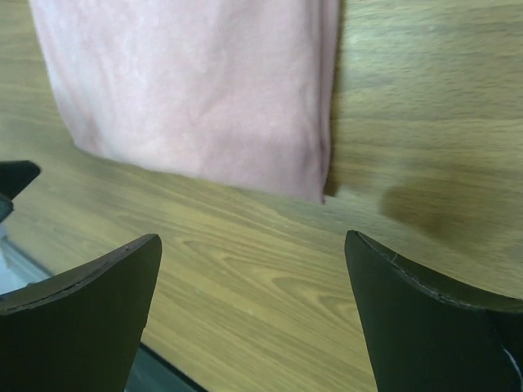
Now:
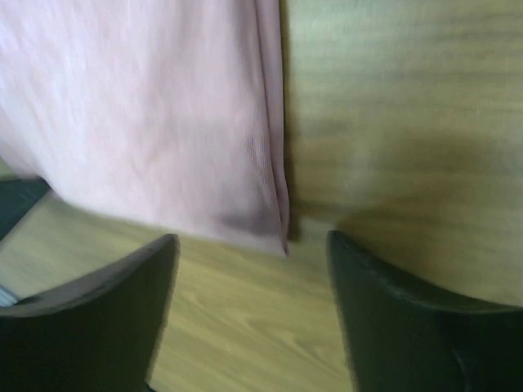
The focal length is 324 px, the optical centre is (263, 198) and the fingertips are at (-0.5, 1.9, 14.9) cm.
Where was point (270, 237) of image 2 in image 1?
[310, 184]
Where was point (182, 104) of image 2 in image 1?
[244, 54]
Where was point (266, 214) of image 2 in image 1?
[309, 161]
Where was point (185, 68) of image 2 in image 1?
[252, 20]
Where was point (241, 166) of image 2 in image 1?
[292, 112]
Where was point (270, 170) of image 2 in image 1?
[317, 118]
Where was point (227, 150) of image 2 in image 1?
[280, 98]
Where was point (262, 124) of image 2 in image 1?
[316, 72]
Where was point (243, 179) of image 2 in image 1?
[292, 125]
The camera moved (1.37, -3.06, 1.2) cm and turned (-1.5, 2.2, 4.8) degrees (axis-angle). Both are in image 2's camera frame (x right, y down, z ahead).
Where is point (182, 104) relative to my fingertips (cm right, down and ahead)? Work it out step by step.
In image 1: (244, 54)
Lens distortion: small
Without the rotation = (244, 54) rotated by (1.5, -2.2, -4.8) degrees = (219, 46)
Disparity in y = 46 − 104 = -58 px
Pixels from centre = 46 − 198 = -152 px
Depth = (focal length × move down − pixels from centre × move ahead) / disparity = (324 × (-3.06) − (-152) × 1.2) / (-58) = (-991.44 − (-182.4)) / (-58) = -809.04 / (-58) = 13.9 cm
Right of the camera = (x − centre x) × depth / focal length = (182 − 263) × 13.9 / 324 = -3.5 cm
Down from the camera = (y − centre y) × depth / focal length = (104 − 198) × 13.9 / 324 = -4.0 cm
From the fingertips = (right, down, depth) − fingertips = (-3.5, -4.0, 13.9) − (-0.5, 1.9, 14.9) = (-3.0, -5.9, -1.0) cm
Between the fingers? no
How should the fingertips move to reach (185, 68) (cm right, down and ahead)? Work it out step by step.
In image 1: (252, 20)
Lens distortion: small
Without the rotation = (252, 20) rotated by (1.5, -2.2, -4.8) degrees = (224, 10)
Disparity in y = 10 − 68 = -58 px
Pixels from centre = 10 − 198 = -188 px
Depth = (focal length × move down − pixels from centre × move ahead) / disparity = (324 × (-3.06) − (-188) × 1.2) / (-58) = (-991.44 − (-225.6)) / (-58) = -765.84 / (-58) = 13.2 cm
Right of the camera = (x − centre x) × depth / focal length = (185 − 263) × 13.2 / 324 = -3.2 cm
Down from the camera = (y − centre y) × depth / focal length = (68 − 198) × 13.2 / 324 = -5.3 cm
From the fingertips = (right, down, depth) − fingertips = (-3.2, -5.3, 13.2) − (-0.5, 1.9, 14.9) = (-2.7, -7.2, -1.7) cm
Between the fingers? no
